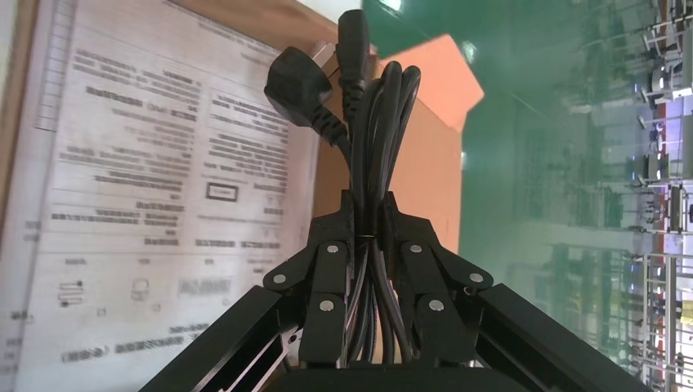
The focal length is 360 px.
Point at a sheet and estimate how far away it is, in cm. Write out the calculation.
Pixel: (148, 188)
Edges: (45, 189), (303, 224)
Apparent span = √((303 − 45)² + (224 − 189)²) = 260 px
Physical span ≈ 14.9 cm
Depth = focal length × physical span ÷ apparent span = 360 × 14.9 ÷ 260 = 20.6 cm
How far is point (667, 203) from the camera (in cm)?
304.5
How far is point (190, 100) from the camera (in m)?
0.206
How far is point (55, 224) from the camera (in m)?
0.163
